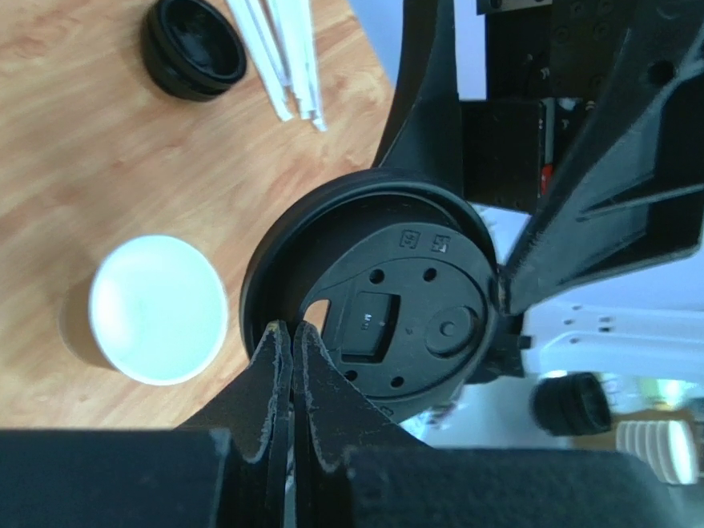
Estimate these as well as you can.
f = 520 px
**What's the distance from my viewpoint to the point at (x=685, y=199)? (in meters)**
0.185 m

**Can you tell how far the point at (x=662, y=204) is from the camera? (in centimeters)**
19.1 cm

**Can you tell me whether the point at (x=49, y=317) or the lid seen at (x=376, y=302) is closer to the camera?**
the lid seen at (x=376, y=302)

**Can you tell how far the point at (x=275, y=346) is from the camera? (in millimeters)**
118 mm

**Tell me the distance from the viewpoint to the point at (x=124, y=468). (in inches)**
1.2 in

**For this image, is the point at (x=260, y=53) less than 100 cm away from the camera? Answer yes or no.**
yes

